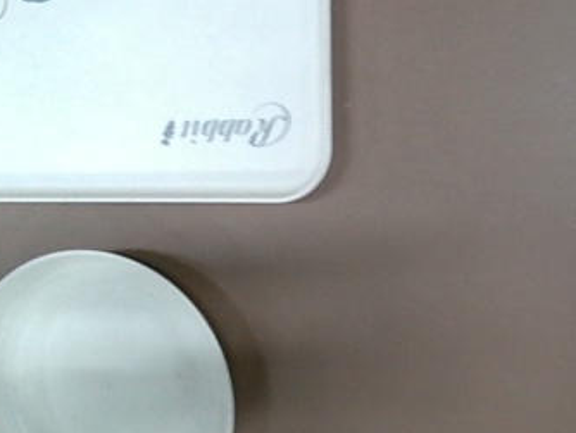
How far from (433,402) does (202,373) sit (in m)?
0.154

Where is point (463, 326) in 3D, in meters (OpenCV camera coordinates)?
(0.109, 0.069, 0.405)

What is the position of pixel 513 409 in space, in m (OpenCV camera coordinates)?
(0.141, 0.121, 0.399)

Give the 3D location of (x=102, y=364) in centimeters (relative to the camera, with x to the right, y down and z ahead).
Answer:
(-12.7, 10.3, 47.8)

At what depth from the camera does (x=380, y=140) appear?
1.353 feet

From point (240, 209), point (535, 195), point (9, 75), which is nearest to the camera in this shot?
point (535, 195)

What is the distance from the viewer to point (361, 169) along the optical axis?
0.417 m

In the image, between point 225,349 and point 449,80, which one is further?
point 225,349

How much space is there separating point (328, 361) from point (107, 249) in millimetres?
170

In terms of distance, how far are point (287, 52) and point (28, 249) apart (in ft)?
0.754

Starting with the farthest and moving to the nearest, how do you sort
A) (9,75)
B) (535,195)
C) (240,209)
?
1. (9,75)
2. (240,209)
3. (535,195)

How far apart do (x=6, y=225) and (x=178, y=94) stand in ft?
0.526

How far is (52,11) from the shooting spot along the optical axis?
467 millimetres

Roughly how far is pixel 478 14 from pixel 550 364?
0.710 ft

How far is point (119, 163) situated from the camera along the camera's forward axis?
0.461m

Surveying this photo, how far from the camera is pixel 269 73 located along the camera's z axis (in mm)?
427

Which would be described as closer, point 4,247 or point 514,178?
point 514,178

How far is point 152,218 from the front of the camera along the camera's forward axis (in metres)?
0.462

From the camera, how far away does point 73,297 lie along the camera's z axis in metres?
0.476

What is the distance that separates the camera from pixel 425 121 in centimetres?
40.3

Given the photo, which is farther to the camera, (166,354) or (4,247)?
(4,247)

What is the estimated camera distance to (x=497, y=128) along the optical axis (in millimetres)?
390

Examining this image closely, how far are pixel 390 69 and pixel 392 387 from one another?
0.656 ft
